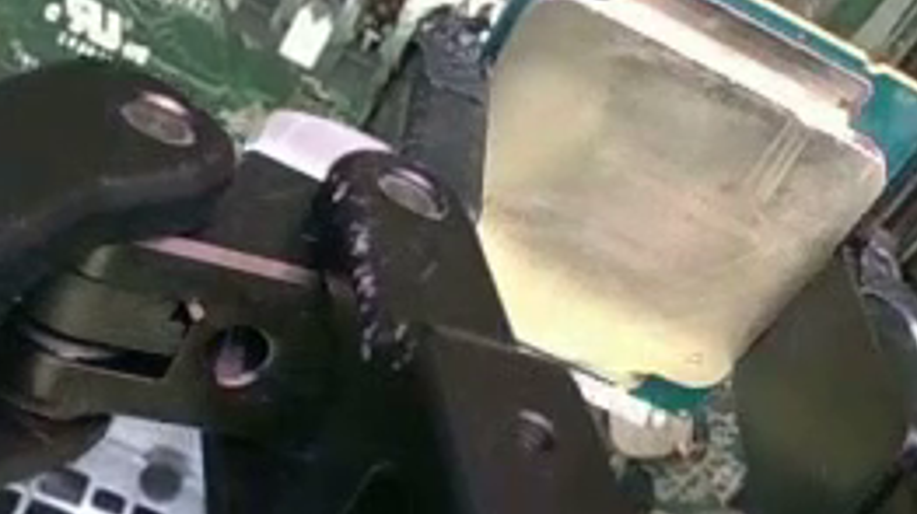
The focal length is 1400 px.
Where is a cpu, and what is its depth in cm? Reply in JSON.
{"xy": [677, 180], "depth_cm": 14.4}
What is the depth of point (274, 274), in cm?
10.4
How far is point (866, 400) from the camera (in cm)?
13.4
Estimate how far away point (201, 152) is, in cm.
10.3
